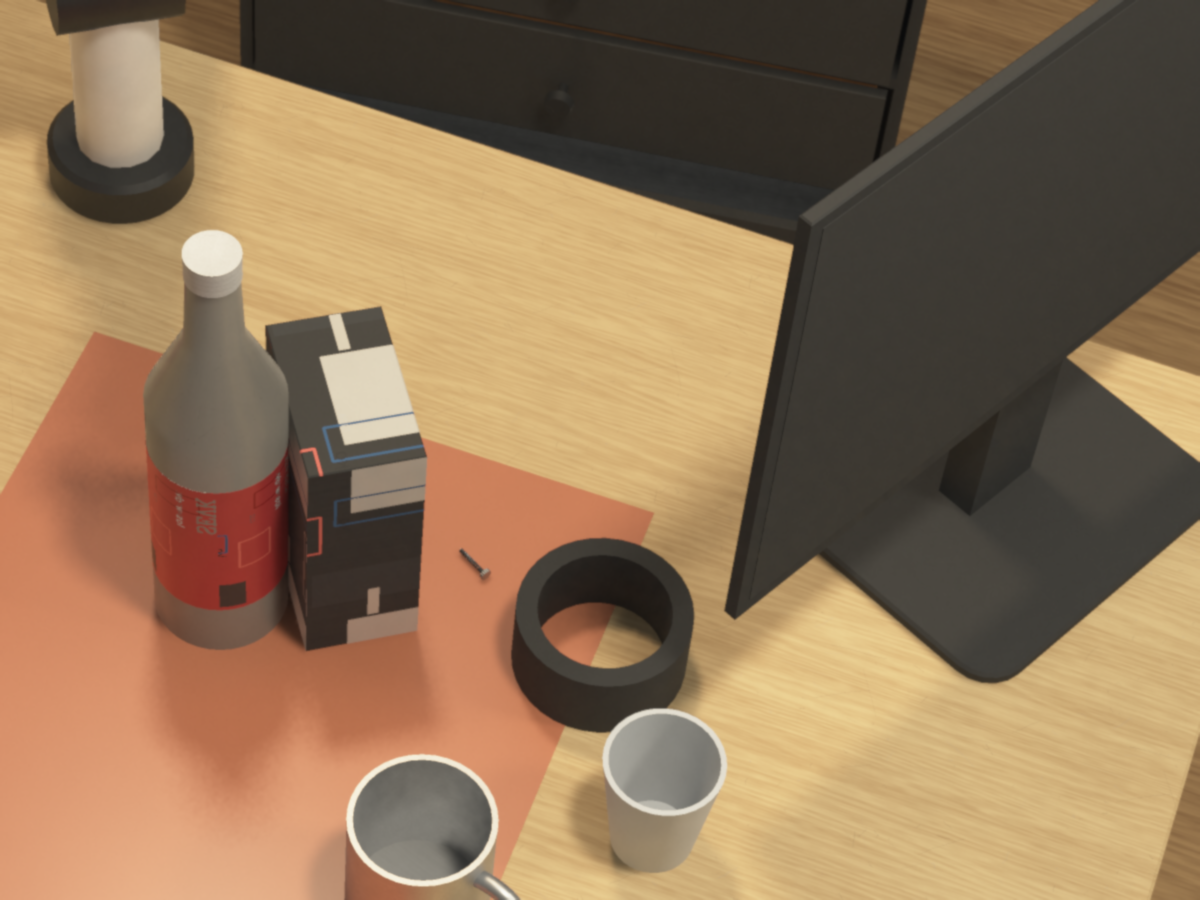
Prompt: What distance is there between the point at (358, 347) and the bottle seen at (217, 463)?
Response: approximately 0.11 m

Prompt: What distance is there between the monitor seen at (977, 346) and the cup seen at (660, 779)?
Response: approximately 0.30 m

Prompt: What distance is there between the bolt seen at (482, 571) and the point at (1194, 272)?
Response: approximately 1.52 m

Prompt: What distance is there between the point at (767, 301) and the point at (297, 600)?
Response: approximately 0.38 m

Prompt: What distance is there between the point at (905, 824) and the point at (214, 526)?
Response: approximately 0.42 m

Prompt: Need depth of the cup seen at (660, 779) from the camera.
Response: approximately 1.80 m

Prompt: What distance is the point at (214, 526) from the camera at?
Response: approximately 1.76 m

